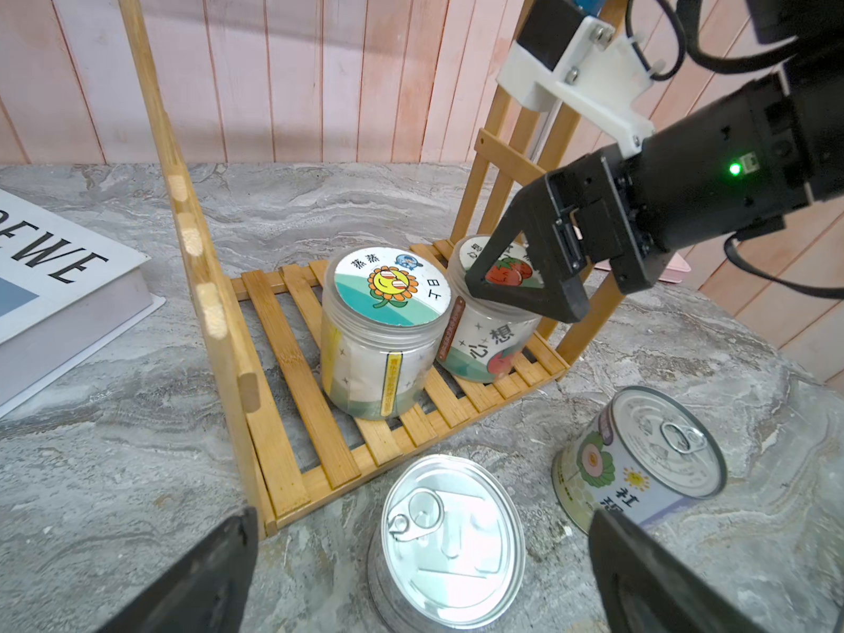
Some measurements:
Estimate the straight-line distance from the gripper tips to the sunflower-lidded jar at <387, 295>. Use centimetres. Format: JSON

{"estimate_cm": 13.2}

